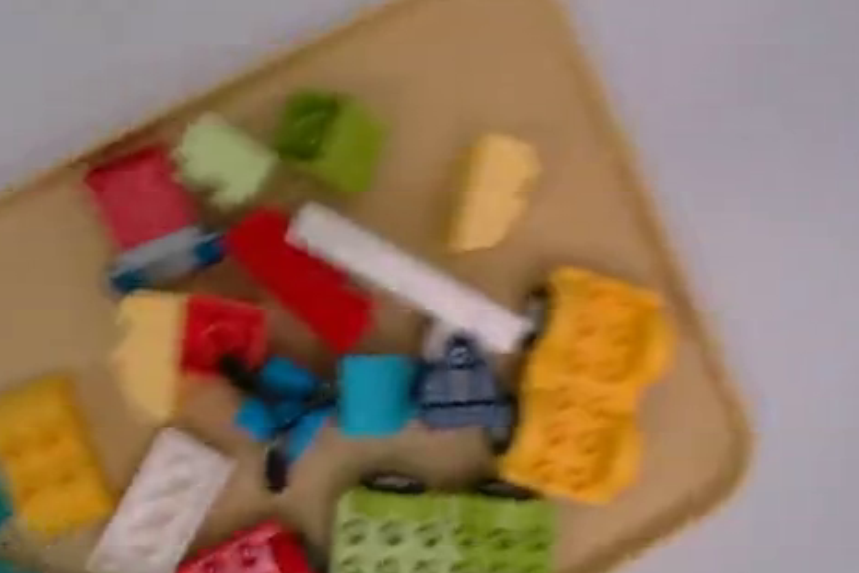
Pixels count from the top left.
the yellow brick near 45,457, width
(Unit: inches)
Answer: 1.5 in
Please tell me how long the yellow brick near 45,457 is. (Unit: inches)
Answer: 2.5 in
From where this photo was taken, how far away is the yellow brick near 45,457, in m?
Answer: 0.290 m
